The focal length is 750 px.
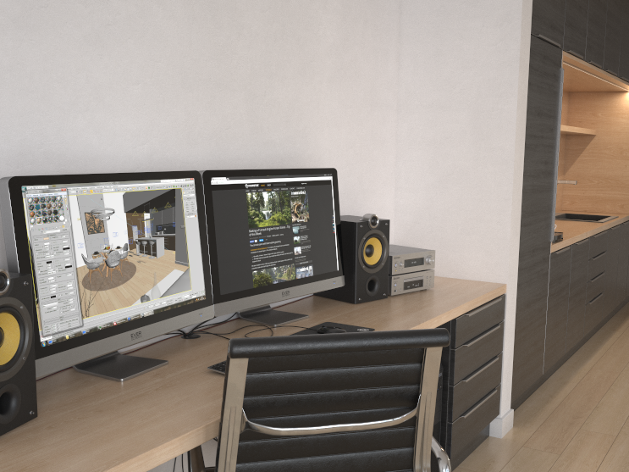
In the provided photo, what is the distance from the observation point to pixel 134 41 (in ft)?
7.28

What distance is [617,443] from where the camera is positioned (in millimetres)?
3454

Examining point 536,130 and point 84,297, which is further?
point 536,130

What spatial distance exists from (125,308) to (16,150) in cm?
48

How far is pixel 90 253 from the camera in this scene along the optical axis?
193cm

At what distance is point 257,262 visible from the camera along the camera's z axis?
2.55 m

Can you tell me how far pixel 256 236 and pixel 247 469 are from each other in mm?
1056

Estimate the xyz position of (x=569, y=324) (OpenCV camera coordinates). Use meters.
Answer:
(1.60, 0.55, 4.61)

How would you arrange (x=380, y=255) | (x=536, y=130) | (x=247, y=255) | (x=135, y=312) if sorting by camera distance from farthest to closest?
(x=536, y=130), (x=380, y=255), (x=247, y=255), (x=135, y=312)

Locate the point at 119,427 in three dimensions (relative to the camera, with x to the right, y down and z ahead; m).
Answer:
(-0.42, 0.42, 1.66)

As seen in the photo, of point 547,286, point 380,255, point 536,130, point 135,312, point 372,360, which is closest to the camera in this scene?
point 372,360

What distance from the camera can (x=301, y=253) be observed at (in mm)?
2741

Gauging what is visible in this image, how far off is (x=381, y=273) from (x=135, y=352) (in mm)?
1141

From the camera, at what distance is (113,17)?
215 cm

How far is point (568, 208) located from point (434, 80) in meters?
3.45

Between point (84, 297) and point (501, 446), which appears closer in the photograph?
point (84, 297)

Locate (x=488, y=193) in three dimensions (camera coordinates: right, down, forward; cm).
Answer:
(81, -20, 346)

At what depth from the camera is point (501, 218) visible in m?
3.44

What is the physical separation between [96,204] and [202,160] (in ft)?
1.99

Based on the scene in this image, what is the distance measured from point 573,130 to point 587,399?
2.37 metres

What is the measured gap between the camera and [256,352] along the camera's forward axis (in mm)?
1457

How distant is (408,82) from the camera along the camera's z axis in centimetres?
363

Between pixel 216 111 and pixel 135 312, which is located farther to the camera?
pixel 216 111
